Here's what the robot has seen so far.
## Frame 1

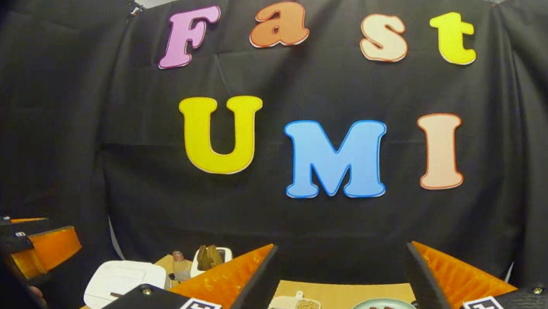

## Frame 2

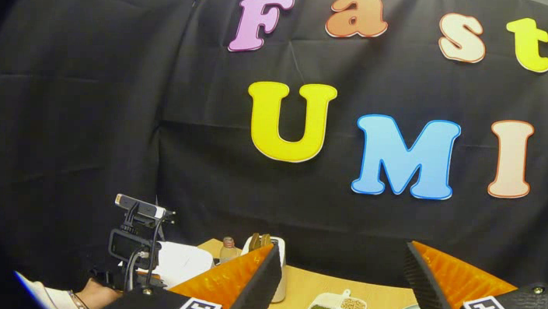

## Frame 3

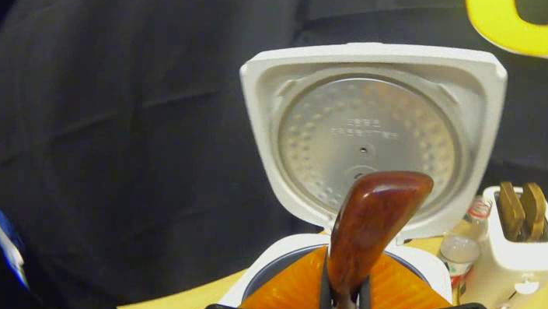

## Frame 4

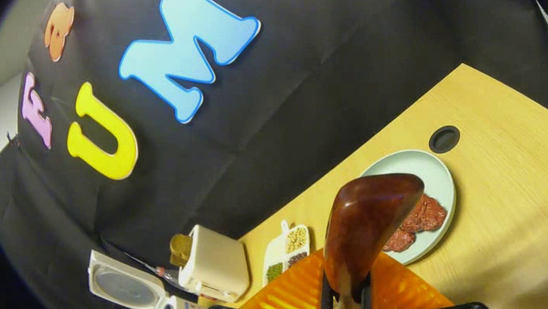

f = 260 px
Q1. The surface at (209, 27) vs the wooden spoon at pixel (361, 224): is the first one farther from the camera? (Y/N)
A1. Y

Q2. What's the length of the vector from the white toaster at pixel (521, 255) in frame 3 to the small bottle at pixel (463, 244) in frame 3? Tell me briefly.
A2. About 8.1cm, straight-line.

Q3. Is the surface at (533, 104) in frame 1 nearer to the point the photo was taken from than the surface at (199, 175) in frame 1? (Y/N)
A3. Y

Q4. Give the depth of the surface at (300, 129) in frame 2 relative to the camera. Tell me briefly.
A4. About 88.1cm.

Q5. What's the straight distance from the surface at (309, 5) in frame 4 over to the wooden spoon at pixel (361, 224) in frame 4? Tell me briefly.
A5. About 50.5cm, straight-line.

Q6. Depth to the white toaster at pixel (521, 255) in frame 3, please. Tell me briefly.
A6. Roughly 15.5cm.

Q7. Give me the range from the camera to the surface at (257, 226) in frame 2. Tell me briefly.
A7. 99.8cm, roughly.

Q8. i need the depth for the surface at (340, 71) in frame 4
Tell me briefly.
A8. Approximately 48.6cm.

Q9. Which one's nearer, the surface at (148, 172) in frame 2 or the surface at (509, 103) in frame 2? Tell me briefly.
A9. The surface at (509, 103) in frame 2 is the nearer one.

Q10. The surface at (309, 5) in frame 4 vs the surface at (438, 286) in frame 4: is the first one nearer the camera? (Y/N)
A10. N

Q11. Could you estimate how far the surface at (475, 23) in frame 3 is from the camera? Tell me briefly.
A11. About 31.8cm from the camera.

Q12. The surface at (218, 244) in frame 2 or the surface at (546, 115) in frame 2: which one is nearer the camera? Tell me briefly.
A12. The surface at (546, 115) in frame 2, it seems.

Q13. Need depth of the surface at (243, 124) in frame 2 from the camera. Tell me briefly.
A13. Maybe 98.8cm.

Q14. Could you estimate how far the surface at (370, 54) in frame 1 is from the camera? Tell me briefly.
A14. I'd say 80.7cm.

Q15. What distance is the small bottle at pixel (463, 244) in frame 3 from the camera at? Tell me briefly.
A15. That's 22.1cm.

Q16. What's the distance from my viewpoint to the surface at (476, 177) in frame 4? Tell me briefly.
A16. The depth is 22.3cm.

